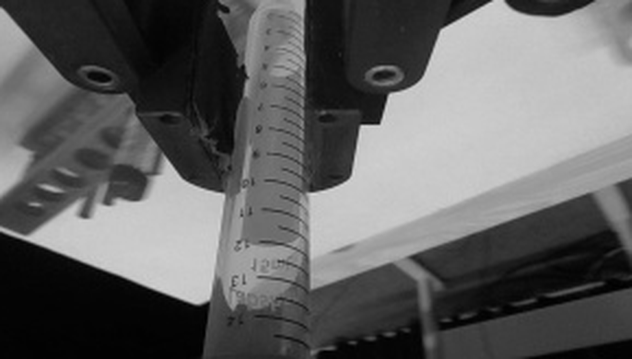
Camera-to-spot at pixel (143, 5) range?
7.4 centimeters.
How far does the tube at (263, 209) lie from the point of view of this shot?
7.8 centimeters.
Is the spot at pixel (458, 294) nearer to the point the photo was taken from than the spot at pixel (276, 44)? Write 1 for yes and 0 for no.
0
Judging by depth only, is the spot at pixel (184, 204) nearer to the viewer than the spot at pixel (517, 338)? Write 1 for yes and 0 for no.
1
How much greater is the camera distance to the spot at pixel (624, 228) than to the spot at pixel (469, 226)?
101.1 centimeters.
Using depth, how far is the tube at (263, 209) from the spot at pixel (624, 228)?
179.9 centimeters.
